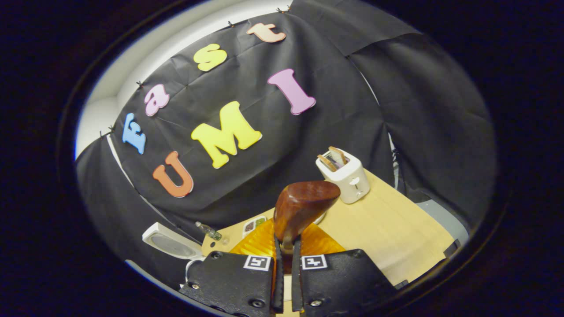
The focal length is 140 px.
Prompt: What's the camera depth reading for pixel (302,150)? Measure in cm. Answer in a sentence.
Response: Pixel (302,150) sits 79.4 cm from the camera.

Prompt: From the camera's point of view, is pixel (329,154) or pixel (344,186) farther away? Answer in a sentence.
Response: Between pixel (344,186) and pixel (329,154), the object deeper in the scene is pixel (329,154).

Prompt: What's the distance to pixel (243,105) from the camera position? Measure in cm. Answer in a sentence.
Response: The distance between the lens and pixel (243,105) is 70.4 cm.

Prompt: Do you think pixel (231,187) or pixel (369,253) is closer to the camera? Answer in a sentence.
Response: From the camera's viewpoint, the closer of pixel (231,187) and pixel (369,253) is pixel (369,253).

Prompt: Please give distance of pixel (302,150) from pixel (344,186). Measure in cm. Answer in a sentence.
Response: In the real scene, pixel (302,150) and pixel (344,186) are separated by 41.1 cm, point to point.

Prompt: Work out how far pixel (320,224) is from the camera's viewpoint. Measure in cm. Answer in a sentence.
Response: In this image, the depth of pixel (320,224) is roughly 46.8 cm.

